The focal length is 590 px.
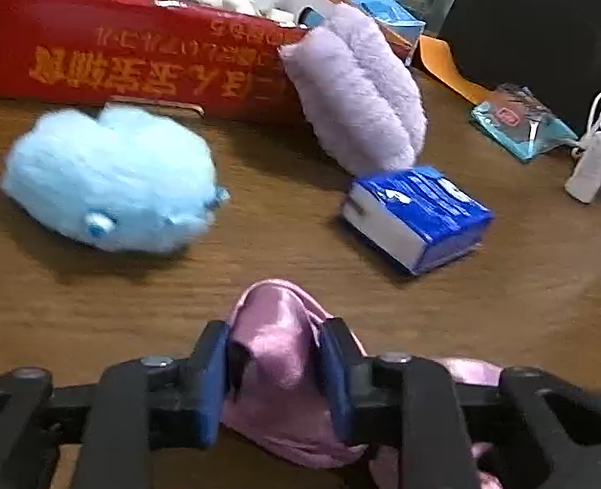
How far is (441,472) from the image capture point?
0.069 meters

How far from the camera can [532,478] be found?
0.240ft

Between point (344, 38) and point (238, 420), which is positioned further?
point (344, 38)

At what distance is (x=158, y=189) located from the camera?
0.697ft

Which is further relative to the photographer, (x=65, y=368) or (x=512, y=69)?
(x=512, y=69)

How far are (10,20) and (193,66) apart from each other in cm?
10.6

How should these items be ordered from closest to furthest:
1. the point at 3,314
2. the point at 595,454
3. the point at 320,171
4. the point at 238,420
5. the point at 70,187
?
the point at 595,454
the point at 238,420
the point at 3,314
the point at 70,187
the point at 320,171

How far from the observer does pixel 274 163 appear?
329 mm

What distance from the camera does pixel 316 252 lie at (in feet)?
0.901

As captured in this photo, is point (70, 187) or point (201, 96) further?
point (201, 96)

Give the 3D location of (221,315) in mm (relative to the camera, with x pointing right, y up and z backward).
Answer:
(-29, -27, -220)

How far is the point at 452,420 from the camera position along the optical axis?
84mm

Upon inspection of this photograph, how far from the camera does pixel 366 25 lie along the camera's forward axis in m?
0.309

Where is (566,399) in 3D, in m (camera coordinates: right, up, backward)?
(0.043, -0.026, -0.087)

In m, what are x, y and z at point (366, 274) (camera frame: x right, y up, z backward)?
(0.031, -0.014, -0.275)

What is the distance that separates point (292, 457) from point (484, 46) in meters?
0.618

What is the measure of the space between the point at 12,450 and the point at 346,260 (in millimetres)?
218

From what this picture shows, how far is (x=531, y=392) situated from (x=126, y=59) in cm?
27.1

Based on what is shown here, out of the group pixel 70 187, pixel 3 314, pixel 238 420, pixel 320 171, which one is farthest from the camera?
pixel 320 171

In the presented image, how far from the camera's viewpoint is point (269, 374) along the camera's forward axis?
144mm

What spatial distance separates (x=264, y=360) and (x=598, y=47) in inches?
21.48

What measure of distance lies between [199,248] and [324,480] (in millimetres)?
116

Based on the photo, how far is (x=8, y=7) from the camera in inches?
9.59
